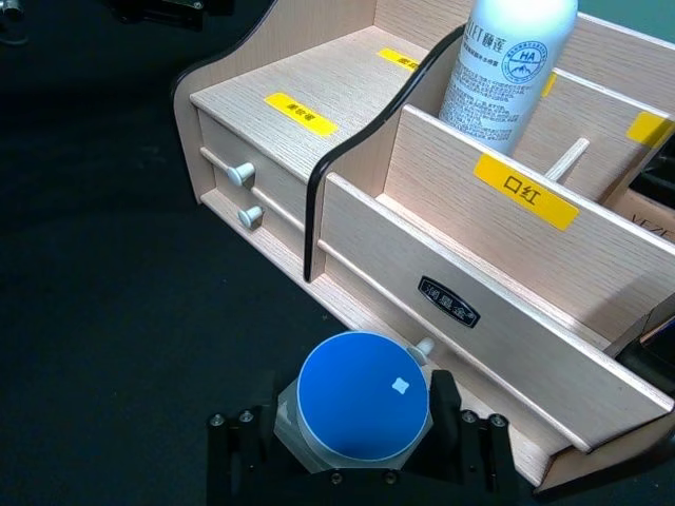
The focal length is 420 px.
Q: Depth-wise, which is further back, pixel x=214, y=395 or the round blue-lidded watermelon frost jar at pixel x=361, y=395?
A: Pixel x=214, y=395.
Q: How far from the camera would you say pixel x=314, y=385 is? Round it.
A: 17 cm.
Q: What's the z-distance of pixel x=87, y=326 from the camera? Round it.
A: 23 cm.
Q: Estimate the real-world distance between the round blue-lidded watermelon frost jar at pixel x=361, y=395 and pixel x=87, y=326. Round it.
A: 17 cm.
Q: Between pixel x=651, y=122 and pixel x=188, y=89, how far is it? Round it.
A: 24 cm.
Q: Say how far pixel x=78, y=396 is from pixel x=314, y=385. Round it.
A: 13 cm.
